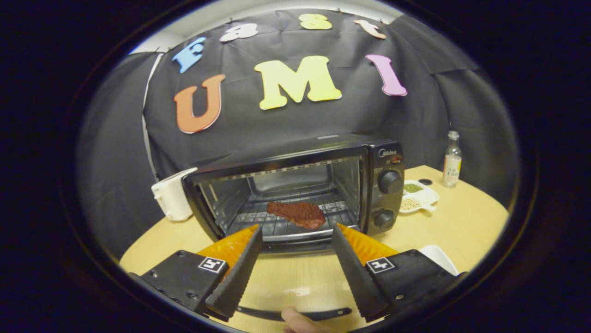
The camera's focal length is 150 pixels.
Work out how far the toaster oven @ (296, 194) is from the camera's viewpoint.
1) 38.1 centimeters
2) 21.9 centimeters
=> 1)
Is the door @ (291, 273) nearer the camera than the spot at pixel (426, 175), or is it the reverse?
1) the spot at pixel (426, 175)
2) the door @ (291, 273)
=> 2)
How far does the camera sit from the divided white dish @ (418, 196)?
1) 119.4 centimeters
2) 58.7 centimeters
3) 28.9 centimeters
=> 3)
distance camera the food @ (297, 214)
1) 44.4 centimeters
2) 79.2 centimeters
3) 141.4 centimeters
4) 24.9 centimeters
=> 4)
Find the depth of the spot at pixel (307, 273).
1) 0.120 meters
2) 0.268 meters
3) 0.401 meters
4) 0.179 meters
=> 4)
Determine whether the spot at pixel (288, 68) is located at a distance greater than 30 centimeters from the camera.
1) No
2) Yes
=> 2)
